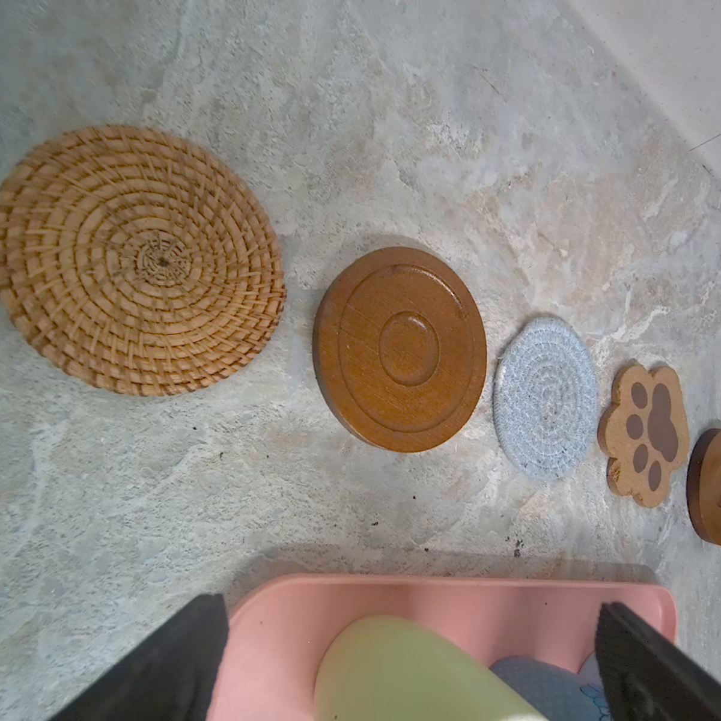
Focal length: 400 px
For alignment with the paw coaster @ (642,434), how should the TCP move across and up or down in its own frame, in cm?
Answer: 20.3 right, then 10.9 down
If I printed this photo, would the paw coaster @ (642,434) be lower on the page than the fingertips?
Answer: no
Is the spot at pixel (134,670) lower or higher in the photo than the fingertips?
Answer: lower
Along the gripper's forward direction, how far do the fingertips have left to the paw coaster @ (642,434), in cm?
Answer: 23.3
